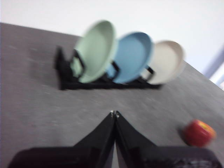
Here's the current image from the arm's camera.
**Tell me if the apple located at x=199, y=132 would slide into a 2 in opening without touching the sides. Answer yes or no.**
no

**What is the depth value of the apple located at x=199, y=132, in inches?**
16.4 in

